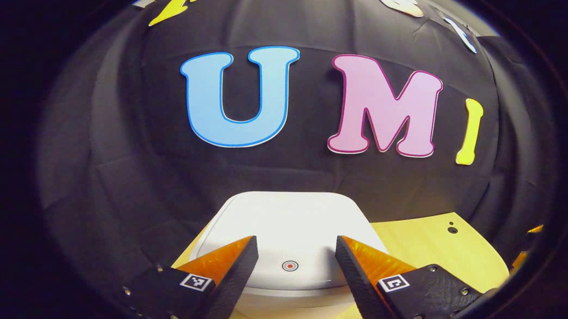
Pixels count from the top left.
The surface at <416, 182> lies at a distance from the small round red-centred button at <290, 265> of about 0.559 metres.
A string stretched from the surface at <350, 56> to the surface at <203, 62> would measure 0.403 metres.
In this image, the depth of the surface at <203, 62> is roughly 0.383 metres.
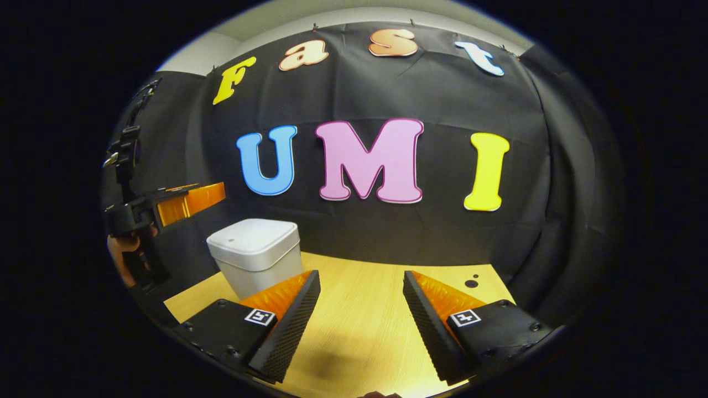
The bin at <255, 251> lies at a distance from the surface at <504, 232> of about 0.868 metres.
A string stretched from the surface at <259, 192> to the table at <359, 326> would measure 0.712 metres.
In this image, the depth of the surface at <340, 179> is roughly 0.609 metres.
